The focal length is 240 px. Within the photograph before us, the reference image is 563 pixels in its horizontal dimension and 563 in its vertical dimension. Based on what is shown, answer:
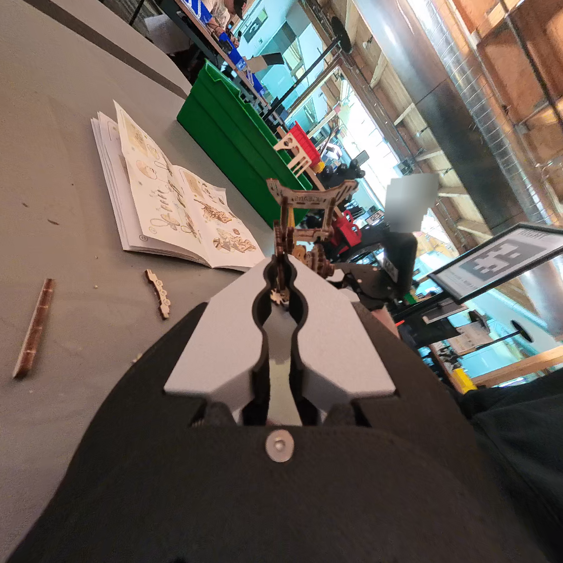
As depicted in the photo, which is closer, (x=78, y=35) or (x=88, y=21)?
(x=78, y=35)

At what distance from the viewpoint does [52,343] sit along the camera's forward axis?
0.116 meters

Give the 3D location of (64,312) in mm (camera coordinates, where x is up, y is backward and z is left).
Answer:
(-17, -126, 116)

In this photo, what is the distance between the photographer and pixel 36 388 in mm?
103

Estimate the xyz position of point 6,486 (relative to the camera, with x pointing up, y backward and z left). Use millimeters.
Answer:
(-72, -83, 97)

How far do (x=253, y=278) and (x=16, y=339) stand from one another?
11.0 centimetres

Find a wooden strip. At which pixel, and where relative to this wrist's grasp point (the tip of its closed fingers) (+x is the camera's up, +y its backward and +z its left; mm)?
(35, 329), offset (-38, 42, 114)

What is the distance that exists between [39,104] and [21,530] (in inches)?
10.95

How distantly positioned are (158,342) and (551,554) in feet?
1.043

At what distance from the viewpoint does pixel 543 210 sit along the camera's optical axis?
3.070m

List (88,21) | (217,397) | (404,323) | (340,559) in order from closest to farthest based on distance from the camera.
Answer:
(340,559) → (217,397) → (88,21) → (404,323)

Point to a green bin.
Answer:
(235, 143)

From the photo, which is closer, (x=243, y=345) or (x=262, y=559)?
(x=262, y=559)

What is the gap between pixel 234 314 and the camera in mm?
89

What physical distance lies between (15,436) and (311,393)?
0.382ft

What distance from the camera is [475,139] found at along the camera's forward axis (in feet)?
11.059

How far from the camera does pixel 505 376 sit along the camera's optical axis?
4.029m

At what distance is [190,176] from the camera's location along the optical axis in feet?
1.043

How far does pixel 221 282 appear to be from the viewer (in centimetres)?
25.2
